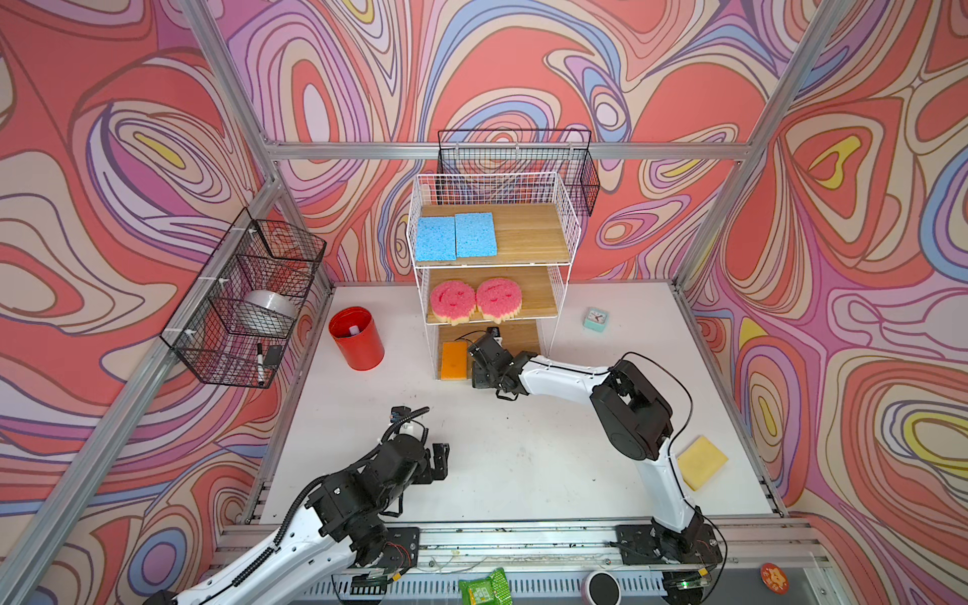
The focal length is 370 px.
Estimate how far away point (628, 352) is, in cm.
57.3
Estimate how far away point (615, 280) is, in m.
1.29
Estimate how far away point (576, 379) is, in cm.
60.7
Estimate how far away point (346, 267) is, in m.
1.23
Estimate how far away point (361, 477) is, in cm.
58.8
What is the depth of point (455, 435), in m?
0.91
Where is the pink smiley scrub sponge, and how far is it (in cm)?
(453, 301), 80.7 cm
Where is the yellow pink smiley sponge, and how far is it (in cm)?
(499, 299), 80.4 cm
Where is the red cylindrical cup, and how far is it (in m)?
(354, 328), 1.008 m
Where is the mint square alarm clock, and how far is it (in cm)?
(597, 319), 111.4 cm
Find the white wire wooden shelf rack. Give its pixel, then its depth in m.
(488, 251), 0.696 m
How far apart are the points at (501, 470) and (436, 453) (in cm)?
21.5
